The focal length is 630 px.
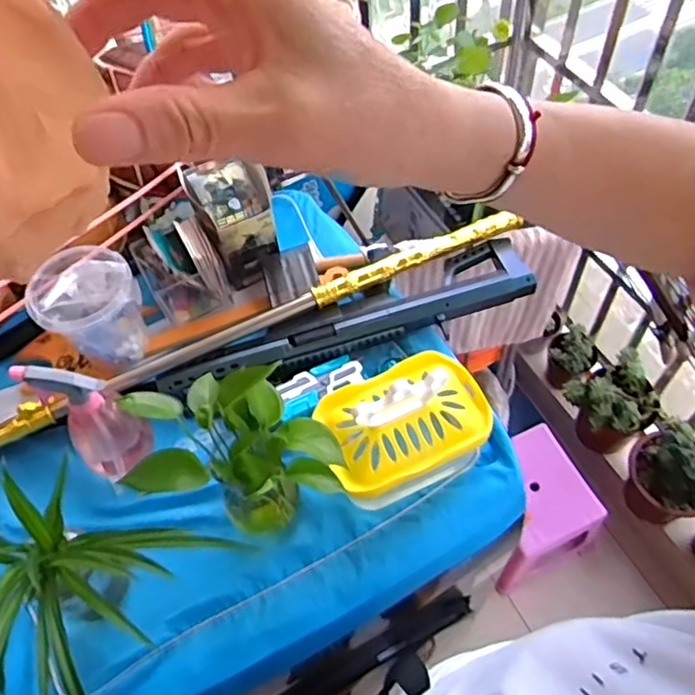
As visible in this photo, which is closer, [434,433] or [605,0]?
[434,433]

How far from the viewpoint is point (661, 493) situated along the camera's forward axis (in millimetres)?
1294

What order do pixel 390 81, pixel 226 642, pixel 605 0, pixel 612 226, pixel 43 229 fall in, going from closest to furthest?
pixel 390 81
pixel 43 229
pixel 612 226
pixel 226 642
pixel 605 0

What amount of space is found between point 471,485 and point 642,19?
0.833 metres

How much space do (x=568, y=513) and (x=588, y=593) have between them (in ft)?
0.731

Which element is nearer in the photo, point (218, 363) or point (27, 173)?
point (27, 173)

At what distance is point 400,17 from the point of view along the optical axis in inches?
44.83

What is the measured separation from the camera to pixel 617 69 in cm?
112.2

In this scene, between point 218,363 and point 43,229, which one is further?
point 218,363

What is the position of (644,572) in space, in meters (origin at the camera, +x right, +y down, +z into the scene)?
(0.694, 0.527, 1.474)

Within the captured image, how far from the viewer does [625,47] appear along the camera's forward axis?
1.092 m

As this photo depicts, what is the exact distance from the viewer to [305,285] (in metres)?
0.851

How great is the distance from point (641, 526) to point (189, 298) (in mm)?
1191

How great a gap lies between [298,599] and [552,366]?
1075mm

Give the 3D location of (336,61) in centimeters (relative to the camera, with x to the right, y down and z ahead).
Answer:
(-0.3, -8.7, 19.1)

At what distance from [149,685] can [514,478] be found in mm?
445

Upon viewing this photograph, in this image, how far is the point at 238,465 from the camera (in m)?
0.582

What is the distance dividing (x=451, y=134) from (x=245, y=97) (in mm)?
74

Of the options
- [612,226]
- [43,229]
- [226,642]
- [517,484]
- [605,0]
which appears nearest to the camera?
[43,229]

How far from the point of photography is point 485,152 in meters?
0.230

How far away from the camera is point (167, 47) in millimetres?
248

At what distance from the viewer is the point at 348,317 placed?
2.683ft

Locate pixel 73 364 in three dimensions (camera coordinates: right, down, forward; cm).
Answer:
(-36.9, 2.3, 84.9)
